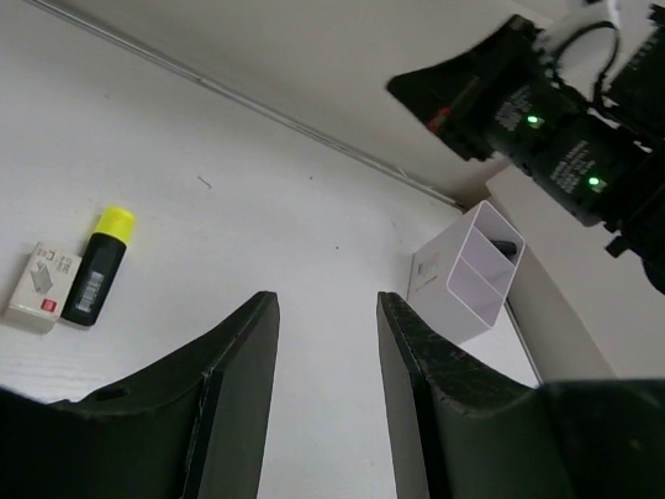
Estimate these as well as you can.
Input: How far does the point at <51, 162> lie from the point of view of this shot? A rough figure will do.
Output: The camera is 40 cm from the point at <51, 162>.
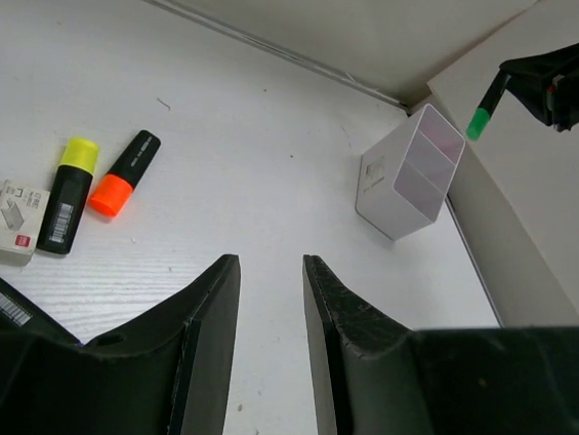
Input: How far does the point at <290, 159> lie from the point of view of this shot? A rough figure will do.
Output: The camera is 55 cm from the point at <290, 159>.
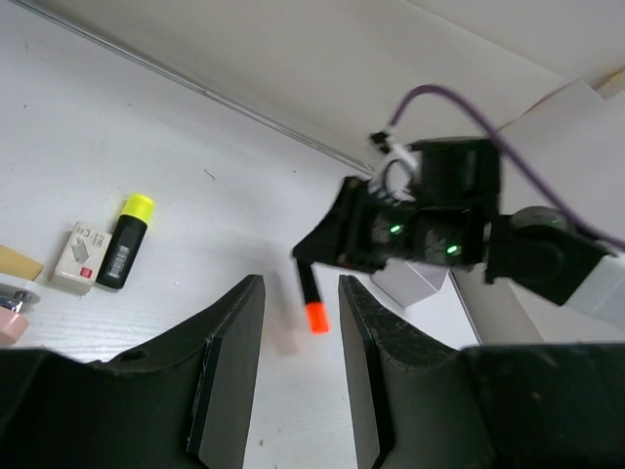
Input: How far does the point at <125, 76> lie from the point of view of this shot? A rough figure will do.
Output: The camera is 49 cm from the point at <125, 76>.
